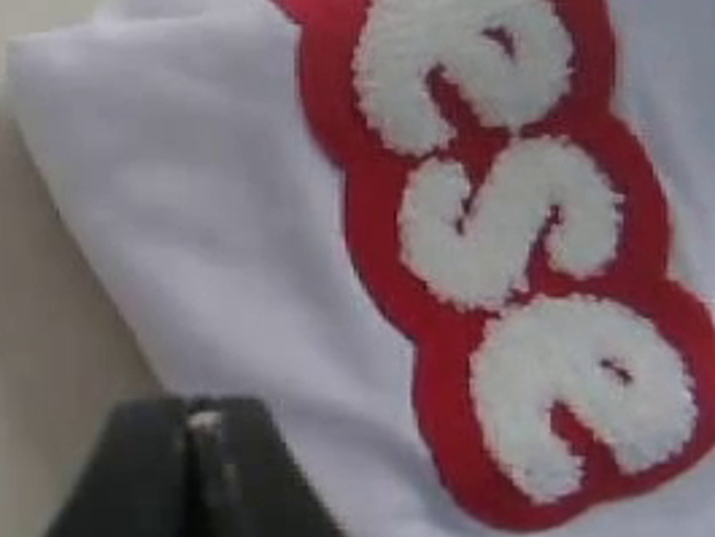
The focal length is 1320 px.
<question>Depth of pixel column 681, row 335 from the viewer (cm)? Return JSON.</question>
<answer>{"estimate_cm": 32.8}</answer>
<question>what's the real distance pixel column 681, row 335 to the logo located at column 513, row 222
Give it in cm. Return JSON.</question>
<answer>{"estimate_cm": 4.6}</answer>
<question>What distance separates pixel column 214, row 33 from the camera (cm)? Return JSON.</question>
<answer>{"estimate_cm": 32.3}</answer>
